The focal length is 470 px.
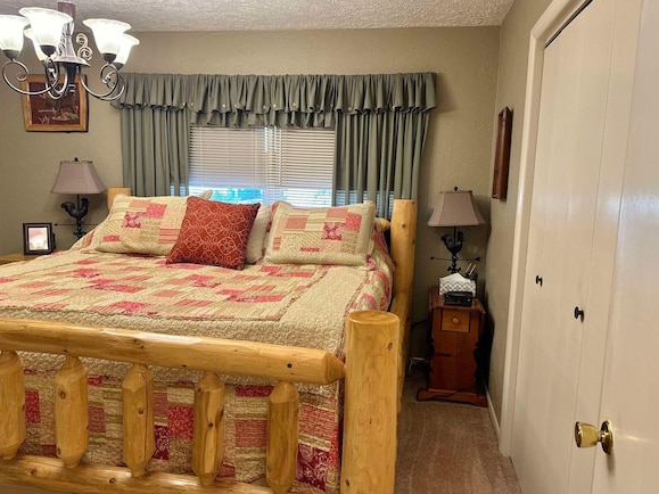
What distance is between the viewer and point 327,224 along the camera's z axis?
271 cm

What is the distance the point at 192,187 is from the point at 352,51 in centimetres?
151

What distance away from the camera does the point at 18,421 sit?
1.33 meters

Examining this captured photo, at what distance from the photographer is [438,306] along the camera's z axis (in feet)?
8.82

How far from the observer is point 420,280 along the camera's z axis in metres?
3.30

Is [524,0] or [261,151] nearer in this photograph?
[524,0]

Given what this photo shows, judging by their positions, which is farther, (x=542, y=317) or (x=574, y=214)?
(x=542, y=317)

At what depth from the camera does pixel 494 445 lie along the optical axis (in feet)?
7.51

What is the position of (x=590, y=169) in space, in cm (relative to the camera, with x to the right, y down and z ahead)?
(77, -23, 136)

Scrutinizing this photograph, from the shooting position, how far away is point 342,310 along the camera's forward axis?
1537 millimetres

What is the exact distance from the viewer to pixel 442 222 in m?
2.88

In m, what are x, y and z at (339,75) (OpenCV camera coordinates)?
(0.07, -1.17, 3.18)

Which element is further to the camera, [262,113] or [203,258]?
[262,113]

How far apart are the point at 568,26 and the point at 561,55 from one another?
10 cm

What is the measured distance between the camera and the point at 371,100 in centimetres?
311

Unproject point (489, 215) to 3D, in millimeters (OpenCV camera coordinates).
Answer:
(1065, -208, 3071)

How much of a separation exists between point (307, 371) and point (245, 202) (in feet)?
8.17

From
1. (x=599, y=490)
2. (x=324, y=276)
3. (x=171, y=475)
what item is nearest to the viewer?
(x=599, y=490)

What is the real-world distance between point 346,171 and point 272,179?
566mm

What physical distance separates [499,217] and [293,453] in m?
1.96

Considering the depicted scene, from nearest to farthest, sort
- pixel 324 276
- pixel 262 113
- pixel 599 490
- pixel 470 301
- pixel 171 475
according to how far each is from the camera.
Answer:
pixel 599 490 → pixel 171 475 → pixel 324 276 → pixel 470 301 → pixel 262 113

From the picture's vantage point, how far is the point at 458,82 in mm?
3095

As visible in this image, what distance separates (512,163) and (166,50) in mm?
2541
